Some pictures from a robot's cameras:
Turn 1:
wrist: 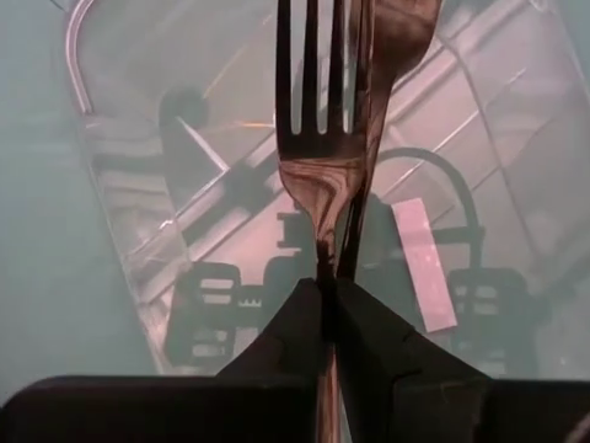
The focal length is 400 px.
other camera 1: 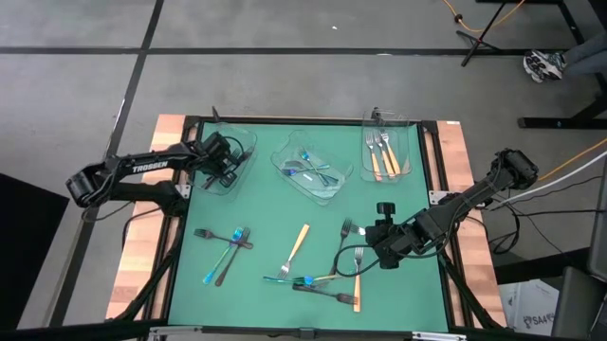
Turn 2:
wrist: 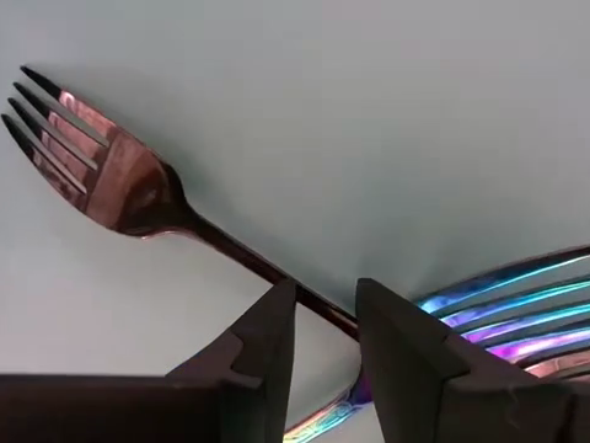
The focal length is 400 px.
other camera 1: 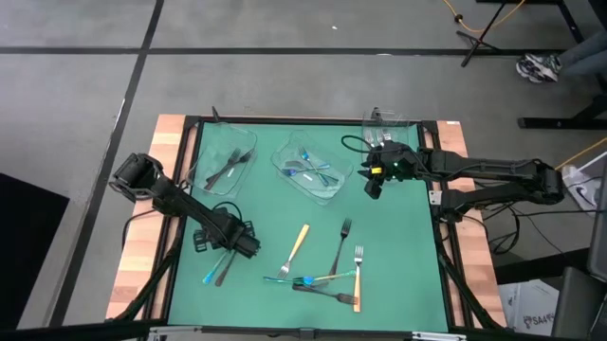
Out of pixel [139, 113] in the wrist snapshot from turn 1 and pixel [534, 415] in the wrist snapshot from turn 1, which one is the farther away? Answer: Pixel [139, 113] in the wrist snapshot from turn 1.
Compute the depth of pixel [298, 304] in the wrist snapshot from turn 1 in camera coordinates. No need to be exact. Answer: 9 cm.
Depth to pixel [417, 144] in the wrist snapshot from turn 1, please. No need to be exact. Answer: 12 cm.
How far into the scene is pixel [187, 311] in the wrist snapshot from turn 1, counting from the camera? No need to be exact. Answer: 12 cm.
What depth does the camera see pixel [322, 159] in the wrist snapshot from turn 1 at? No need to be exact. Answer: 10 cm.
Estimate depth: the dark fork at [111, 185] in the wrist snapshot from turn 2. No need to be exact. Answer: 11 cm.
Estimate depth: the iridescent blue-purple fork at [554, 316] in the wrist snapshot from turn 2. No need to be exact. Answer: 10 cm.
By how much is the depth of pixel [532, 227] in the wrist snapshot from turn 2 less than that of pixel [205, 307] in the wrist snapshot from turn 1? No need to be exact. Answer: 2 cm.
